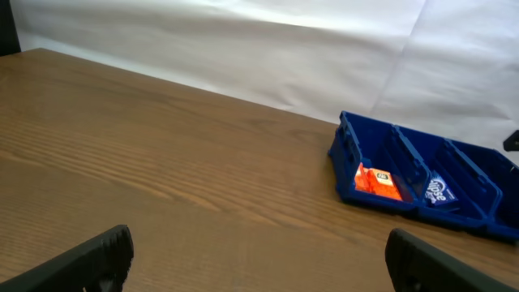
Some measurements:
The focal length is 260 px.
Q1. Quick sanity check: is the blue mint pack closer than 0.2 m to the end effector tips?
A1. no

